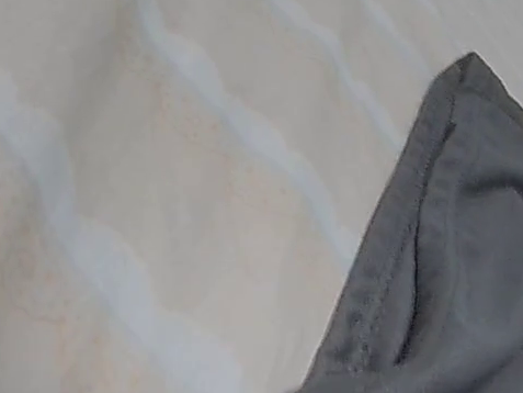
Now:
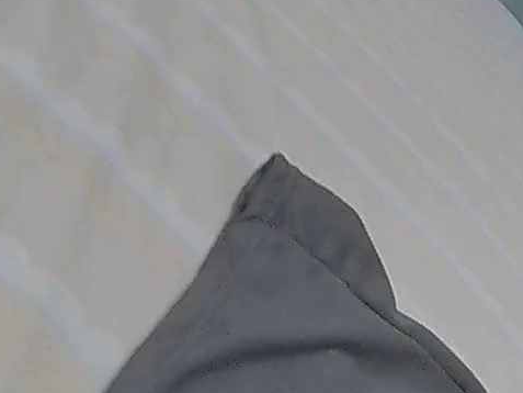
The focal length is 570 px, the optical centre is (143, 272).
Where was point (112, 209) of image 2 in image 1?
[345, 110]
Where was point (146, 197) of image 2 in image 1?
[369, 107]
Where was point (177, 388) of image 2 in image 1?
[425, 301]
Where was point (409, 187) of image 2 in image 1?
out of view
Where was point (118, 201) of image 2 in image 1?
[349, 104]
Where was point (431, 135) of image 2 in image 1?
out of view
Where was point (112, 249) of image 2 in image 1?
[351, 150]
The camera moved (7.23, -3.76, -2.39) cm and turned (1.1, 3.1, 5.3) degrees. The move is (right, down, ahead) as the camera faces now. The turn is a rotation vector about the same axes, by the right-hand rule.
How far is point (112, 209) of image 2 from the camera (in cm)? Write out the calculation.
In image 1: (345, 110)
Lens distortion: too large to triangulate
Depth ≈ 23.4 cm
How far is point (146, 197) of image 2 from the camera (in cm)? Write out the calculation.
In image 1: (369, 107)
Lens distortion: too large to triangulate
Depth ≈ 24.7 cm
